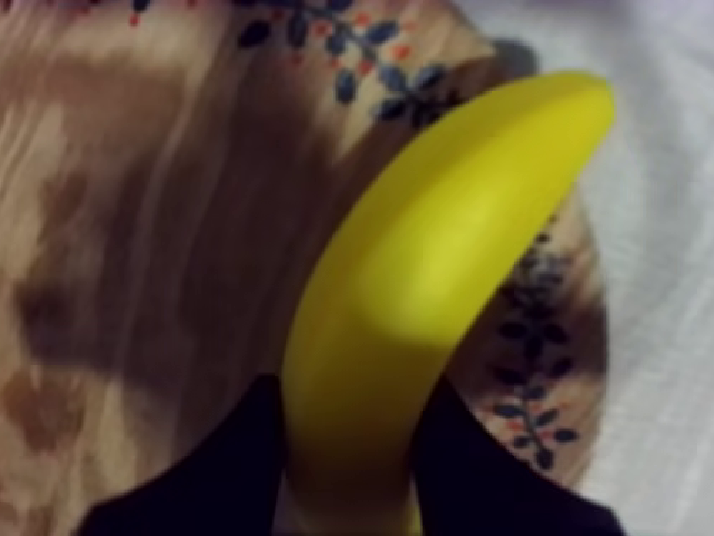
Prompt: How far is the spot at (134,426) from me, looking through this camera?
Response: 14.8 centimetres.

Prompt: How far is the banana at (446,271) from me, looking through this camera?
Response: 8.7 centimetres.

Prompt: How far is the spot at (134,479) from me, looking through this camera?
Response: 15.5 centimetres.

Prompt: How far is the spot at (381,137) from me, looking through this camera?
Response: 11.9 centimetres.

